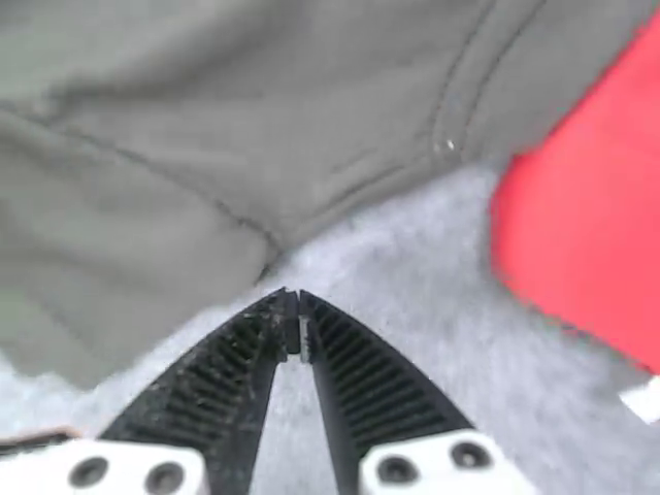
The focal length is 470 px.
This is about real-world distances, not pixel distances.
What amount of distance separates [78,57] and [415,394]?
0.120 meters

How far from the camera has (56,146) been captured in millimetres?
138

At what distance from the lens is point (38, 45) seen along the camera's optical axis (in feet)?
0.410

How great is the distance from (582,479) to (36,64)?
0.246 meters

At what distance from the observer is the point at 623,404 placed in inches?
6.92

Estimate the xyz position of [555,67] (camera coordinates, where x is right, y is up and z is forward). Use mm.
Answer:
(60, 46, 123)

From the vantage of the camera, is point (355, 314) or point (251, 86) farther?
point (355, 314)

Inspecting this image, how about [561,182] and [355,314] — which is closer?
[561,182]

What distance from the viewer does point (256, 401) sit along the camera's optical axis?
0.101m

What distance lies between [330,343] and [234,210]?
55 mm

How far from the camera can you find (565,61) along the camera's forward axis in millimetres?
122

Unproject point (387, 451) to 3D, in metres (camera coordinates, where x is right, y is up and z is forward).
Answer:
(0.010, -0.034, 0.077)

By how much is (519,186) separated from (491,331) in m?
0.058

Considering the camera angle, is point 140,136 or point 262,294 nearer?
point 140,136

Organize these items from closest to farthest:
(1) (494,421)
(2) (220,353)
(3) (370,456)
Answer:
1. (3) (370,456)
2. (2) (220,353)
3. (1) (494,421)

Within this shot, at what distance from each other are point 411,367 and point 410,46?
0.081m

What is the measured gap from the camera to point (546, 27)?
119 millimetres

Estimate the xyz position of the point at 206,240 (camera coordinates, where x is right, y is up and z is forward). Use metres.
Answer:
(-0.038, 0.000, 0.150)

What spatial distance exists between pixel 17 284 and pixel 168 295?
0.052 metres

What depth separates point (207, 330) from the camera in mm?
167

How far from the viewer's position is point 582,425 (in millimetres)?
181

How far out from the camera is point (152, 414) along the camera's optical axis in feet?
0.282

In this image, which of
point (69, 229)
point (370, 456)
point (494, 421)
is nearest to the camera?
point (370, 456)
